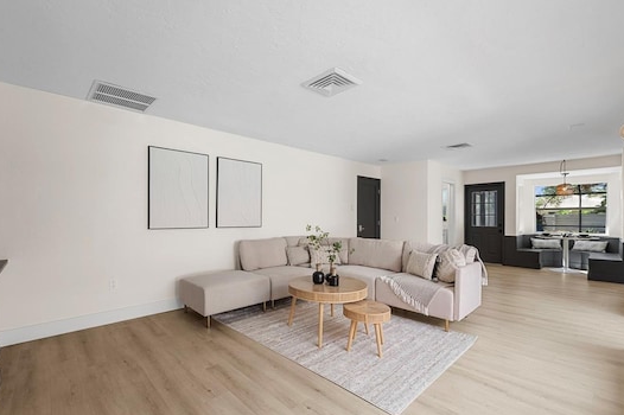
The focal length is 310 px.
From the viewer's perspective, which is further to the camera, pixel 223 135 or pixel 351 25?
pixel 223 135

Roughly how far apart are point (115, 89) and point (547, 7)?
3.38 metres

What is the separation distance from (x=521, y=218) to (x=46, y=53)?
10115 millimetres

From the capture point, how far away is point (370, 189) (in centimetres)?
734

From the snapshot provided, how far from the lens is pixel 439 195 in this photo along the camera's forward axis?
7.26 meters

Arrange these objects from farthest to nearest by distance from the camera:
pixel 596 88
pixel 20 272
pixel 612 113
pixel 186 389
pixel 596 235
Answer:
1. pixel 596 235
2. pixel 612 113
3. pixel 596 88
4. pixel 20 272
5. pixel 186 389

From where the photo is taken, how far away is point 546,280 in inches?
248

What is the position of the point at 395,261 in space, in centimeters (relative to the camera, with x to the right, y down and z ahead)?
(116, 78, 446)

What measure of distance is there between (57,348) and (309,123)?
367 cm

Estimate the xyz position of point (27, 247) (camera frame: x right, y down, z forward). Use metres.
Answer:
(-2.74, 0.39, 2.76)

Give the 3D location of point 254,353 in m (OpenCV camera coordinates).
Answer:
(-0.52, 1.32, 2.68)

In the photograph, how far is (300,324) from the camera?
11.4 feet

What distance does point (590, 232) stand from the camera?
8628mm

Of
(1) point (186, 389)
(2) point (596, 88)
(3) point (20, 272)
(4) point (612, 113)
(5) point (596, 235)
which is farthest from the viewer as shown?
(5) point (596, 235)

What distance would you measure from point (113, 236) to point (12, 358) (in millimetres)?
1378

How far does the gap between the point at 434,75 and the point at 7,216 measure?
409 cm

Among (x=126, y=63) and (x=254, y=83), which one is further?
(x=254, y=83)

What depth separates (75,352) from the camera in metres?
2.54

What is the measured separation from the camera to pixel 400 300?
369 centimetres

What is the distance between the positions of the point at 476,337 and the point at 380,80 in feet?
8.87

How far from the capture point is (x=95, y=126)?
3.23 metres

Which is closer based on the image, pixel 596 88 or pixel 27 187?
pixel 27 187

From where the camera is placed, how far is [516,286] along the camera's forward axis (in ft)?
18.8
